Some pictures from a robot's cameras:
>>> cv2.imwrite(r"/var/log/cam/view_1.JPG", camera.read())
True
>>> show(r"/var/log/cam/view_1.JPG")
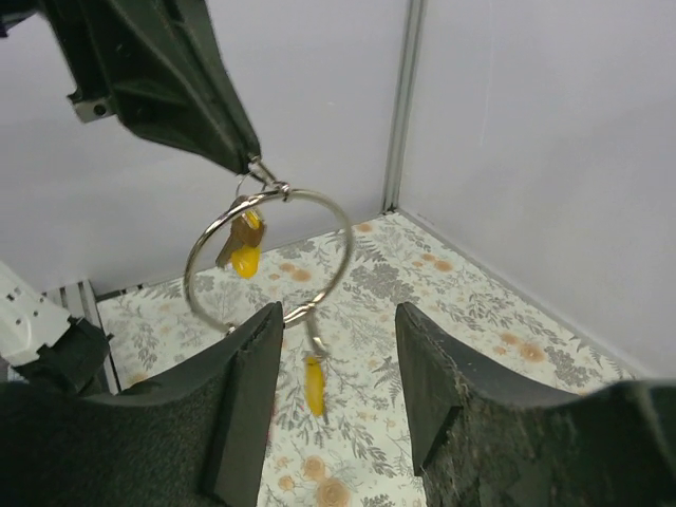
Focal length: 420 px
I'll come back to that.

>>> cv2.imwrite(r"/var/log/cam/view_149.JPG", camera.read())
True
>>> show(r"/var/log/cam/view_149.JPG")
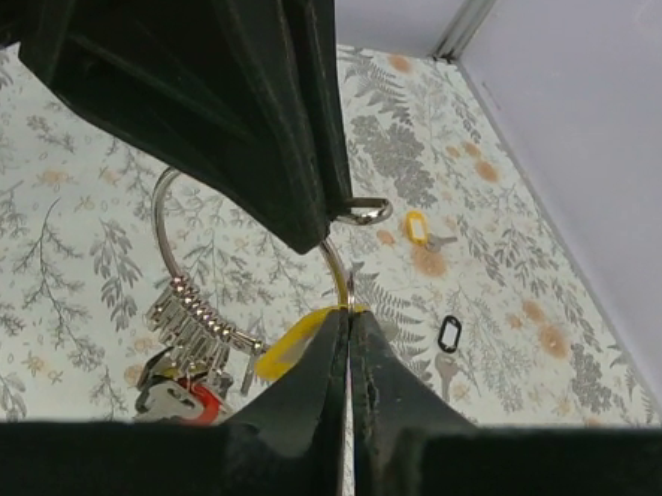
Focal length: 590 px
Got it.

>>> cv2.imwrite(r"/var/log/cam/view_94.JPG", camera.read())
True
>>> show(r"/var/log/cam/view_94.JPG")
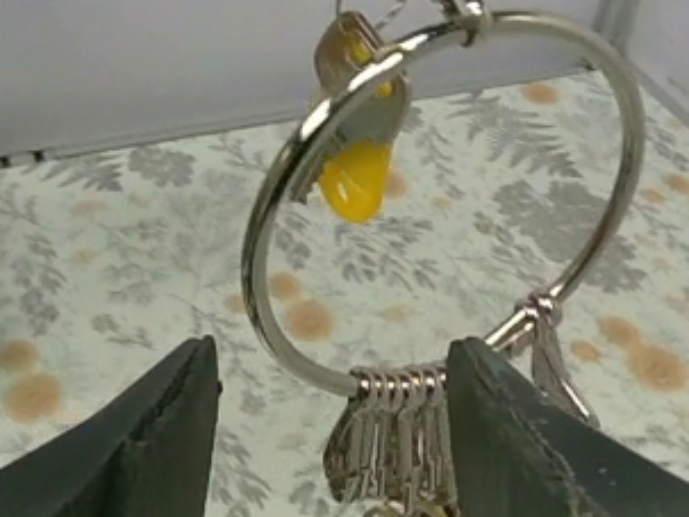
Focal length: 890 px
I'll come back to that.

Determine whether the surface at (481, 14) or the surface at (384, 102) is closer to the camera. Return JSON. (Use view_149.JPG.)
{"answer": "surface at (384, 102)"}
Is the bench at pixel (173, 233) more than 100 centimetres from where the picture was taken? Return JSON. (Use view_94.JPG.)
{"answer": false}
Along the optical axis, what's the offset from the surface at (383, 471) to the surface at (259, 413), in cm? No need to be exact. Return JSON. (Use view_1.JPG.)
{"answer_cm": -41}
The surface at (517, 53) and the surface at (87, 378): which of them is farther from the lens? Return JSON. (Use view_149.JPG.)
{"answer": "surface at (517, 53)"}
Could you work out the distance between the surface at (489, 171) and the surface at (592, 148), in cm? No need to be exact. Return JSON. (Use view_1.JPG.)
{"answer_cm": 20}
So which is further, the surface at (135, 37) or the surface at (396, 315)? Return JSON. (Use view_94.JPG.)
{"answer": "surface at (135, 37)"}
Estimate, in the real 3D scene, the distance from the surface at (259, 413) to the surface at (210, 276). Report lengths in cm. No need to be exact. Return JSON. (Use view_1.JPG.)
{"answer_cm": 75}
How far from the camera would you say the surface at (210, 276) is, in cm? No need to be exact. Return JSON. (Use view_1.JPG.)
{"answer_cm": 81}
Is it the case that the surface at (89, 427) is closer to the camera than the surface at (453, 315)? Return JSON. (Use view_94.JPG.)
{"answer": true}
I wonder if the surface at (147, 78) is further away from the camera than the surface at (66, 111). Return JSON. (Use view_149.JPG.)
{"answer": false}
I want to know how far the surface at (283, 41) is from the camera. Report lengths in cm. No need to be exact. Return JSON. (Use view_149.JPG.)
{"answer_cm": 13}
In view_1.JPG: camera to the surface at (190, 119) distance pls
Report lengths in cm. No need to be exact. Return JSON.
{"answer_cm": 19}
